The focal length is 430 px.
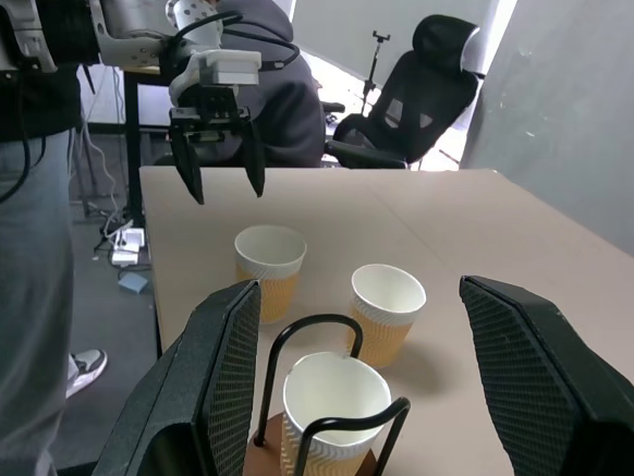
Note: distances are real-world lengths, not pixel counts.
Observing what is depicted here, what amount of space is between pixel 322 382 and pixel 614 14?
110.0 cm

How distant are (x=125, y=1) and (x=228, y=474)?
41.6 centimetres

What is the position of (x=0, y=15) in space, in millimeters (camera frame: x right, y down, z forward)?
(-248, -175, 330)

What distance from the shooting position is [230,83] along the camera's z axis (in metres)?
0.356

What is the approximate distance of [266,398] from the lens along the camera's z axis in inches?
11.86

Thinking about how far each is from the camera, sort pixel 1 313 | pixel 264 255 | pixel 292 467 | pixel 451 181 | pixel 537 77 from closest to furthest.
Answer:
pixel 292 467
pixel 264 255
pixel 1 313
pixel 451 181
pixel 537 77

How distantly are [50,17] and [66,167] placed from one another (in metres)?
0.281

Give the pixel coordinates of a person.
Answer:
(266,77)

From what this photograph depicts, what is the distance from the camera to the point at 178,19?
39.6 centimetres

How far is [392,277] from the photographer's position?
42.3 centimetres

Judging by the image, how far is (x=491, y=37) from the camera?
127.8 cm

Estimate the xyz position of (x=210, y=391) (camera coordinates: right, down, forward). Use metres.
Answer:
(-0.016, 0.024, 0.066)

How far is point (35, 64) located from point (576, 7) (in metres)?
1.155

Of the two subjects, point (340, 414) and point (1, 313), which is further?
point (1, 313)

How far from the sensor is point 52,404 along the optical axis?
26.76 inches

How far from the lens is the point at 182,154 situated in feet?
1.309

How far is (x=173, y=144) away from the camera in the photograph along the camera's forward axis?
1.308ft

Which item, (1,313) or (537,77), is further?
(537,77)
